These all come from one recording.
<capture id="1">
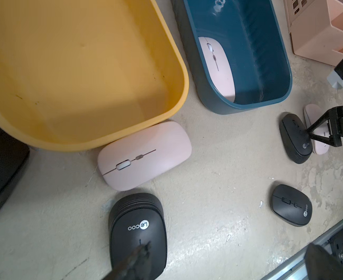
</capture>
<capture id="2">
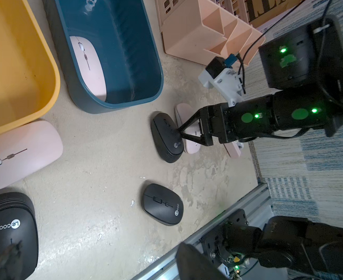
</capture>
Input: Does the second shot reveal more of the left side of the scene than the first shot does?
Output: no
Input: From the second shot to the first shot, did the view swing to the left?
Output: yes
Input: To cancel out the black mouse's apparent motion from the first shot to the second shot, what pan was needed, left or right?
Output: left
